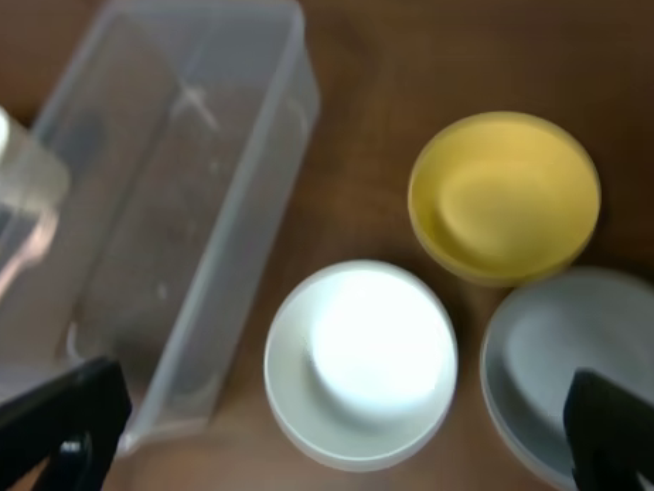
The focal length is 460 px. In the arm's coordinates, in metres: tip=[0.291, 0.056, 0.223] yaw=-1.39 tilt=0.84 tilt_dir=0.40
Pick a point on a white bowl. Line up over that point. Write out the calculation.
White bowl: at (361, 348)
Where the gripper would land: (420, 414)
Gap right in the image ≈ -0.041 m
Gap up in the image ≈ 0.044 m
Image right, in the arm's axes = (cos(yaw), sin(yaw)) = (cos(-1.39), sin(-1.39)) = (0.180, -0.984)
Image up, in the arm's axes = (-sin(yaw), cos(yaw)) = (0.984, 0.180)
Move = gap right × image right + gap up × image up = -0.041 × (0.180, -0.984) + 0.044 × (0.984, 0.180) = (0.036, 0.048) m
New position = tip + move = (0.291, 0.056) + (0.036, 0.048) = (0.327, 0.104) m
Distance to move = √(0.036² + 0.048²) = 0.060 m
Lined up before the move (within 0.02 m)? 0.060 ≥ 0.02, so no
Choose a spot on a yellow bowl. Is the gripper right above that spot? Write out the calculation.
Yellow bowl: at (503, 195)
Where the gripper would land: (420, 414)
Gap right in the image ≈ 0.068 m
Gap up in the image ≈ 0.152 m
Image right, in the arm's axes = (cos(yaw), sin(yaw)) = (cos(-1.39), sin(-1.39)) = (0.180, -0.984)
Image up, in the arm's axes = (-sin(yaw), cos(yaw)) = (0.984, 0.180)
Move = gap right × image right + gap up × image up = 0.068 × (0.180, -0.984) + 0.152 × (0.984, 0.180) = (0.162, -0.040) m
New position = tip + move = (0.291, 0.056) + (0.162, -0.040) = (0.453, 0.016) m
Distance to move = √(0.162² + (-0.040)²) = 0.167 m
Lined up (within 0.02 m)? 0.167 ≥ 0.02, so no
